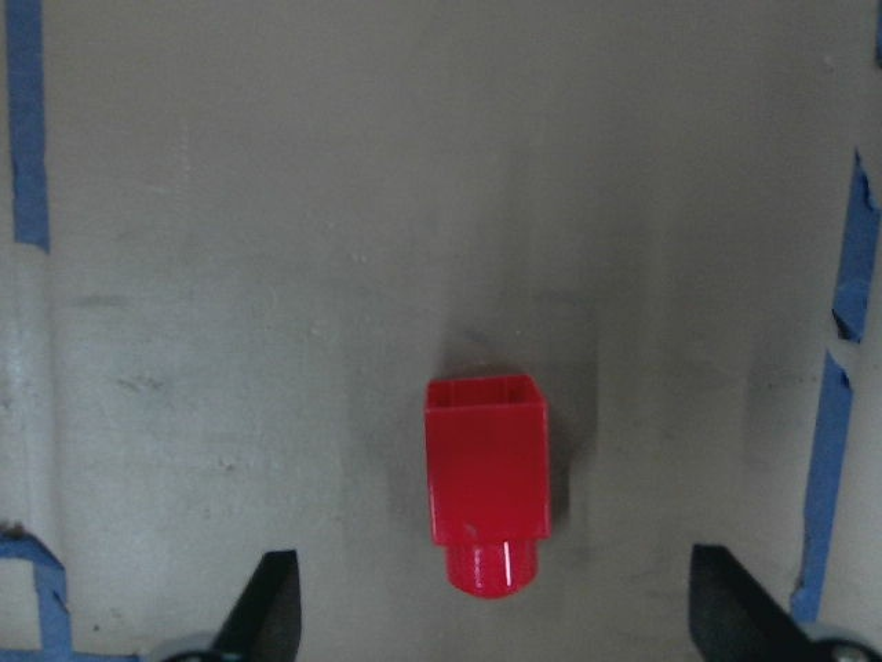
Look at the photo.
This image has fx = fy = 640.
- How far is the small red plastic brick at pixel x=485, y=421 from the fingertips, broken down into sideways, up-down and forward-back? Give it in centimeters.
- Left 0.1 centimeters; up 3.4 centimeters; forward 0.6 centimeters.
